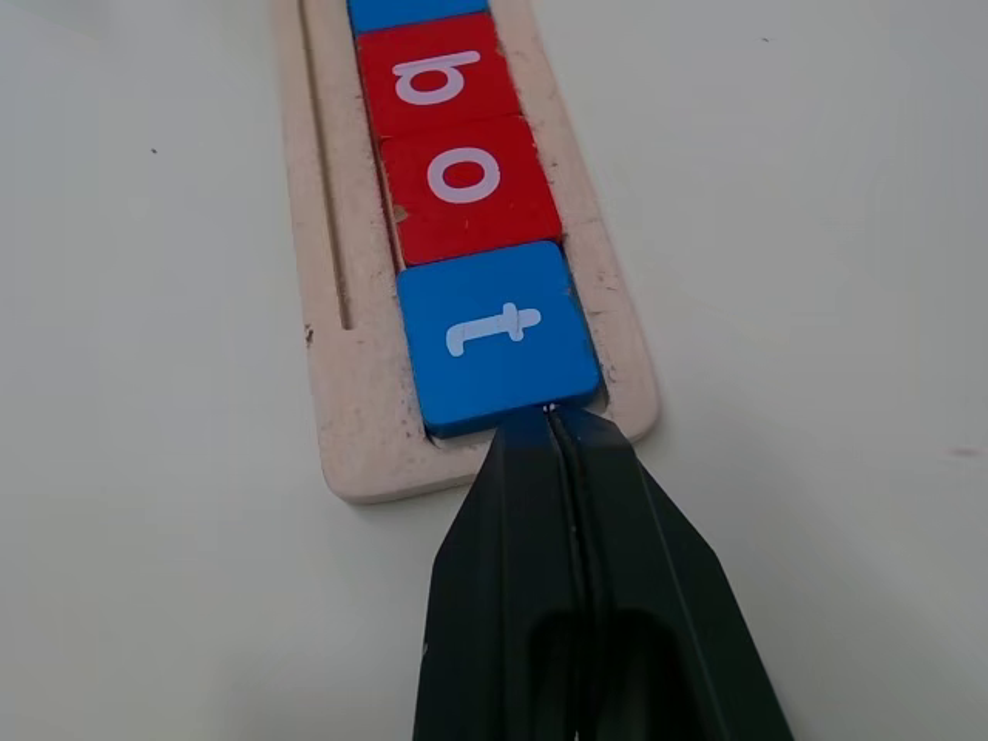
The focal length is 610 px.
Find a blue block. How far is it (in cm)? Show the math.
Location: (496, 328)
Endpoints: (411, 356), (583, 318)
Size in the image = sqrt((583 - 411)**2 + (356 - 318)**2) = 176 px
Real size ~ 3.2 cm
Distance from the camera = focal length * real size / size in the image = 610 * 3.2 / 176 = 11.1 cm
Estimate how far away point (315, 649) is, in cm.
10.7
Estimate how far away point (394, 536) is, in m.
0.11
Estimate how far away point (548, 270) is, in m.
0.12
